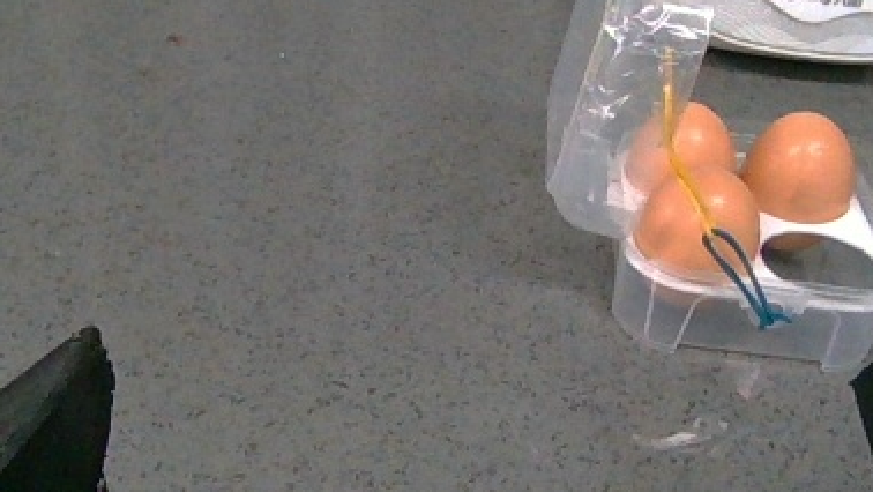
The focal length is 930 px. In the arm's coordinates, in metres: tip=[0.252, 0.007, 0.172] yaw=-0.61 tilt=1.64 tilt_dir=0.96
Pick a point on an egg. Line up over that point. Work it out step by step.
Egg: pixel (705, 139)
Spot straight below the gripper: below the image
Gap right in the image ≈ 0.106 m
Gap up in the image ≈ 0.232 m
Image right, in the arm's axes = (cos(yaw), sin(yaw)) = (cos(-0.61), sin(-0.61)) = (0.820, -0.573)
Image up, in the arm's axes = (-sin(yaw), cos(yaw)) = (0.573, 0.820)
Move = gap right × image right + gap up × image up = 0.106 × (0.820, -0.573) + 0.232 × (0.573, 0.820) = (0.220, 0.130) m
Goal = tip + move = (0.252, 0.007) + (0.220, 0.130) = (0.472, 0.137) m
Distance to move = √(0.220² + 0.130²) = 0.256 m
Lined up before the move (within 0.02 m)? 0.256 ≥ 0.02, so no
